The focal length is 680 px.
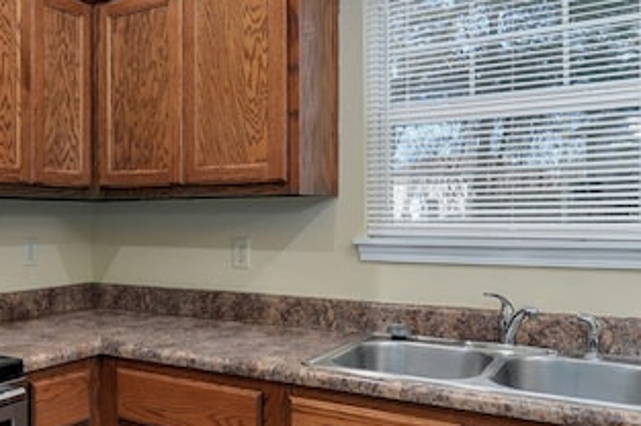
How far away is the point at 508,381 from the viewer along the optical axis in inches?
82.9

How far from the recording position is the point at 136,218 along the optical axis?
2.89m

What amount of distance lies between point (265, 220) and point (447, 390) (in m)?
1.13

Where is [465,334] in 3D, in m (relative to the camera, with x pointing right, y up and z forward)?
(0.45, -0.39, 2.31)

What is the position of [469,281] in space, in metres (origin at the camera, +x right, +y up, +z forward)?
(0.47, -0.22, 2.34)

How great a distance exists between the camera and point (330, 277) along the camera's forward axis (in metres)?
2.53

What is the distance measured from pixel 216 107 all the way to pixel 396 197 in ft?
2.30

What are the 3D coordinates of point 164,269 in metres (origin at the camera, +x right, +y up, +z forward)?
(-0.66, -0.24, 2.82)

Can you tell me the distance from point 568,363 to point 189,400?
3.56 ft

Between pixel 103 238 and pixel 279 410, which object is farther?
pixel 103 238

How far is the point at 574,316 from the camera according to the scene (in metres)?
2.20

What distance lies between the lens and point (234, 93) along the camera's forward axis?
231 cm

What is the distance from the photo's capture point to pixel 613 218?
221 centimetres

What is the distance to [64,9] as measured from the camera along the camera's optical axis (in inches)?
95.3

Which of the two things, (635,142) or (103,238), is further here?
(103,238)

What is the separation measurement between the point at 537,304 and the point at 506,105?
2.08 ft

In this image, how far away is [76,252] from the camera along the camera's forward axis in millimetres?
2892

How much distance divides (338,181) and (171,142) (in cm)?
62

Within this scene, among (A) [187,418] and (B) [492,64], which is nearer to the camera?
(A) [187,418]

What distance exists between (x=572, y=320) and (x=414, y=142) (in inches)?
29.3

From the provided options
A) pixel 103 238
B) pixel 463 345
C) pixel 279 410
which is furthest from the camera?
pixel 103 238

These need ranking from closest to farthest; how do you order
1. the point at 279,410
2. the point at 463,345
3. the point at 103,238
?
the point at 279,410 < the point at 463,345 < the point at 103,238

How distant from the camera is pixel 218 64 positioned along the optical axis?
7.67 ft
